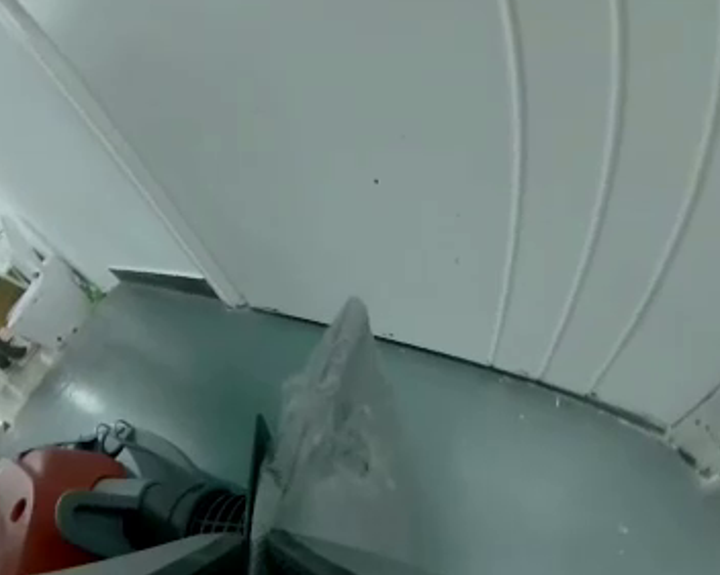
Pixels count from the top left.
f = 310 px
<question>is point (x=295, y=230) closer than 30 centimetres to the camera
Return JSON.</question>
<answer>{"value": false}</answer>
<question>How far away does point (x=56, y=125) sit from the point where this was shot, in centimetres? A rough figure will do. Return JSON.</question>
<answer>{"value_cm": 51}</answer>
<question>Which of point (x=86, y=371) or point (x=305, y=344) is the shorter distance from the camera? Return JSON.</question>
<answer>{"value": "point (x=305, y=344)"}</answer>
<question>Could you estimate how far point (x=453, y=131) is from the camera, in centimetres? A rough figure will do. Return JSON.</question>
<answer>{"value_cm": 30}</answer>
